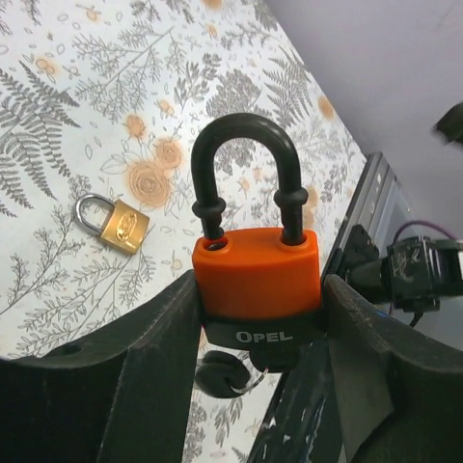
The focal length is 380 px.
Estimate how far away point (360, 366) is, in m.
0.094
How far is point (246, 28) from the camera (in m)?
0.504
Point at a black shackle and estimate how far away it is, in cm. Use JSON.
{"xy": [254, 127], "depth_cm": 10.2}
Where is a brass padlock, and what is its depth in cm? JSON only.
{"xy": [123, 231], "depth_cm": 30.4}
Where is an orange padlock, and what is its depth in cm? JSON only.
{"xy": [257, 274], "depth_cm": 12.0}
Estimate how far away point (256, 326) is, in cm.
12.9
